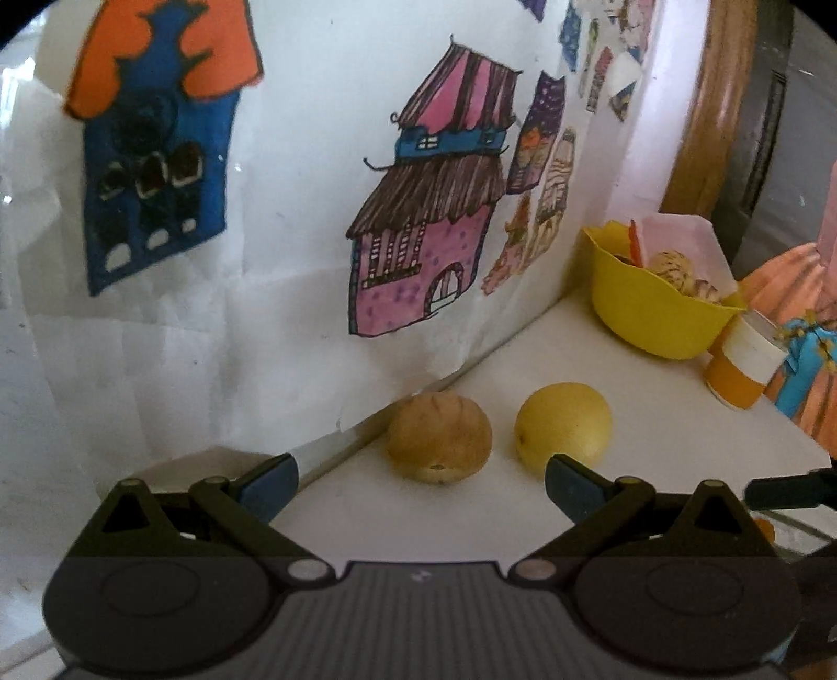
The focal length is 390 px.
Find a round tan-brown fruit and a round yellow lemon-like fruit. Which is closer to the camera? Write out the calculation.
Round tan-brown fruit: at (440, 433), depth ≈ 16.7 cm
Round yellow lemon-like fruit: at (568, 419), depth ≈ 19.0 cm
Compare the depths: 16.7 < 19.0
Closer: round tan-brown fruit
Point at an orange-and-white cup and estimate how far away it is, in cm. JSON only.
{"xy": [739, 371], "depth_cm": 32.1}
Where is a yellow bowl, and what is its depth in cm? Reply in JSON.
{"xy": [664, 322], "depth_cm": 32.9}
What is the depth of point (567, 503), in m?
0.119
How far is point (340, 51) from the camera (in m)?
0.071
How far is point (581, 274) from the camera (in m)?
0.466
